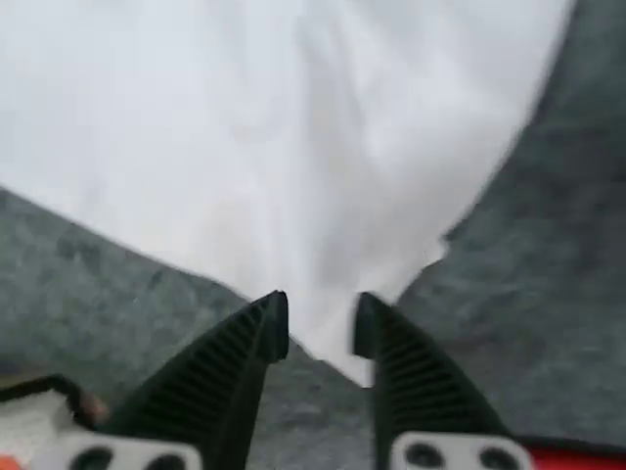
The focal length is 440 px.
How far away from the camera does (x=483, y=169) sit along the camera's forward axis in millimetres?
159

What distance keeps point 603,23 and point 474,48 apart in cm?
3.8

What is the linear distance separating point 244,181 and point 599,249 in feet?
0.454

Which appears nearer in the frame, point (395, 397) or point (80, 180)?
point (395, 397)

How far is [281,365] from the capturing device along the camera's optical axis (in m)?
0.218

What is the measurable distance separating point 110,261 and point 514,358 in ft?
0.609

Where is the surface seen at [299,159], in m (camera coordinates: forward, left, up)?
(0.164, 0.009, 0.028)

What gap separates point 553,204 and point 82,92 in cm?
17.5

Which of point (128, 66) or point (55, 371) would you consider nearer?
point (128, 66)

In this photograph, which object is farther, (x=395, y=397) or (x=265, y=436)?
(x=265, y=436)

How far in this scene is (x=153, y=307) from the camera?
0.678 feet

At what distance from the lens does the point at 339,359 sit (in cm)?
21.2

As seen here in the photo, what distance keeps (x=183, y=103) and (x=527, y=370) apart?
0.610 feet

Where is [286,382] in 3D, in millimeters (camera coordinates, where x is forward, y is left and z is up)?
(224, 19, -74)

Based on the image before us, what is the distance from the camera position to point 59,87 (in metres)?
0.159

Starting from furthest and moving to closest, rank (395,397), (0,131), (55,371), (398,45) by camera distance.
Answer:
(55,371) > (0,131) > (398,45) > (395,397)

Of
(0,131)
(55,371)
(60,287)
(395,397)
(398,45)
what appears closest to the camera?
(395,397)

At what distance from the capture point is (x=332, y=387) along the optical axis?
0.730ft

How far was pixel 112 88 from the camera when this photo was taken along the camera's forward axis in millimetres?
158

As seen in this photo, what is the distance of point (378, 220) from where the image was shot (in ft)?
0.567

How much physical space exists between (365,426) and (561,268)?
13.0 centimetres

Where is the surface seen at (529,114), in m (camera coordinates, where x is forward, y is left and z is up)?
(0.148, -0.069, 0.041)

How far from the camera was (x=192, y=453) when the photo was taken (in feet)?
0.240
